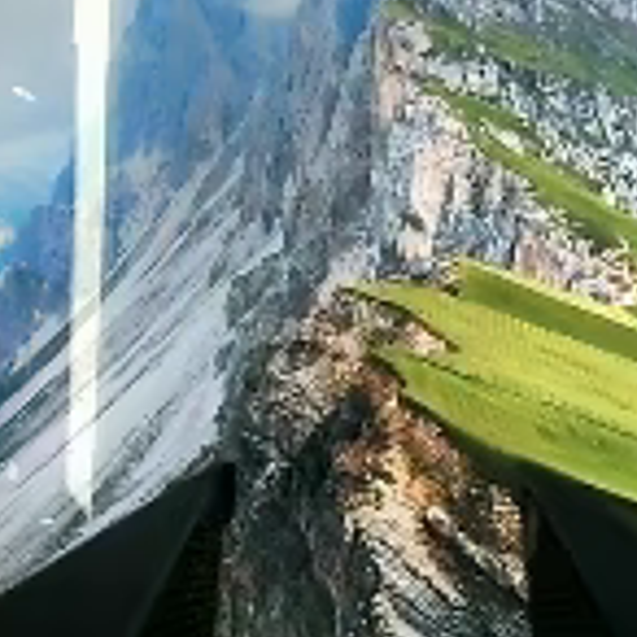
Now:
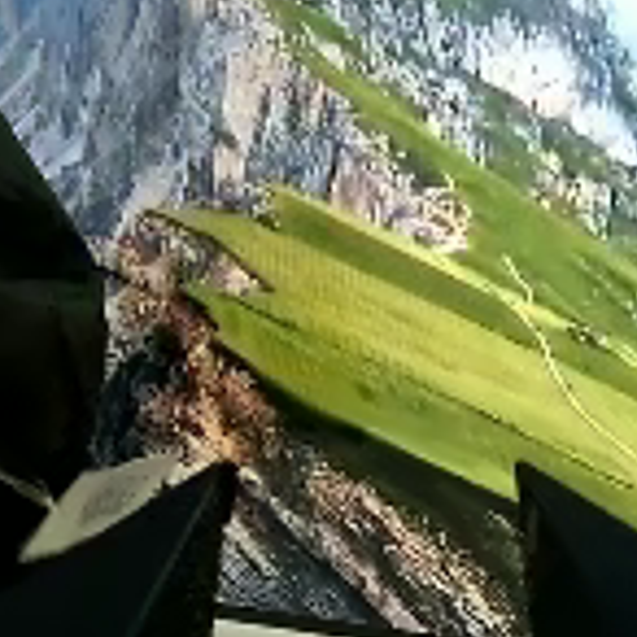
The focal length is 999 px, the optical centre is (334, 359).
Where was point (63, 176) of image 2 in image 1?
[264, 266]
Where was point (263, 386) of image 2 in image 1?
[449, 433]
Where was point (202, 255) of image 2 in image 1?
[392, 323]
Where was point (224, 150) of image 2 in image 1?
[412, 232]
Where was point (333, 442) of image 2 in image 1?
[515, 479]
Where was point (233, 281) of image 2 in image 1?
[421, 344]
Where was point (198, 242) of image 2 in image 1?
[388, 312]
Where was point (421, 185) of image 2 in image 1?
[597, 249]
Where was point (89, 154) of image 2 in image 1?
[288, 245]
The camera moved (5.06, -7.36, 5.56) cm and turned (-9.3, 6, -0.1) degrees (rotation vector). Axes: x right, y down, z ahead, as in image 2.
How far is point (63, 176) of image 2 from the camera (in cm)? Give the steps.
In image 1: (264, 266)
Lens distortion: small
Corrected for the turn = (264, 266) rotated by (9.3, -6, 0.1) degrees = (154, 96)
Disparity in x = 154 - 63 = 91 px
Pixels from centre = 154 - 334 = -180 px
Depth = (focal length * move right - pixels from centre * move ahead) / disparity = (999 * 5.06 - (-180) * 5.56) / 91 = (5054.94 - (-1000.8)) / 91 = 6055.74 / 91 = 66.5 cm
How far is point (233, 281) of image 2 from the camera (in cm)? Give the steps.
In image 1: (421, 344)
Lens distortion: small
Corrected for the turn = (421, 344) rotated by (9.3, -6, 0.1) degrees = (317, 180)
Disparity in y = 180 - 281 = -101 px
Pixels from centre = 180 - 359 = -179 px
Depth = (focal length * move down - pixels from centre * move ahead) / disparity = (999 * (-7.36) - (-179) * 5.56) / (-101) = (-7352.64 - (-995.24)) / (-101) = -6357.4 / (-101) = 62.9 cm
